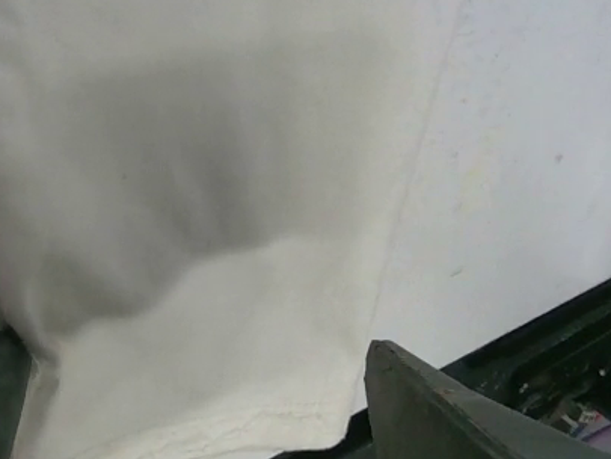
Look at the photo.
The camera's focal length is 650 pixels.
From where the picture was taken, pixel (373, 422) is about 14.4 cm away.
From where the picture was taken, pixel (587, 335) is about 38.3 cm away.
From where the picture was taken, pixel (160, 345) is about 17.4 cm away.
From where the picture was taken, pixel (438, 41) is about 18.3 cm away.
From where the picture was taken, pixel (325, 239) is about 19.2 cm away.
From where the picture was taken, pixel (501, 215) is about 26.4 cm away.
